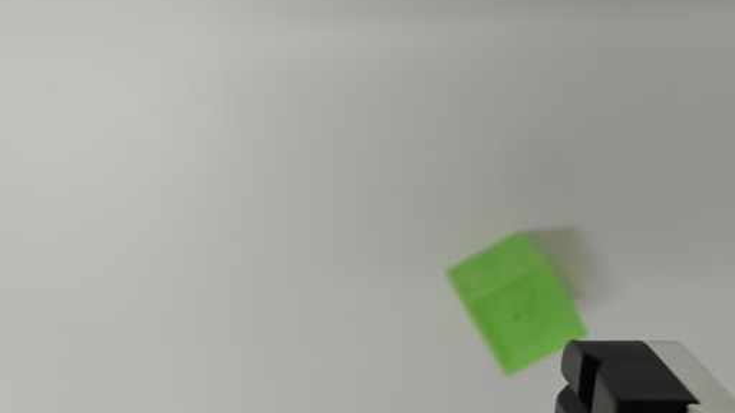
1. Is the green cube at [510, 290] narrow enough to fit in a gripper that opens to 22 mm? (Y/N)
N
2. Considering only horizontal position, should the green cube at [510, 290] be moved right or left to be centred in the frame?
left
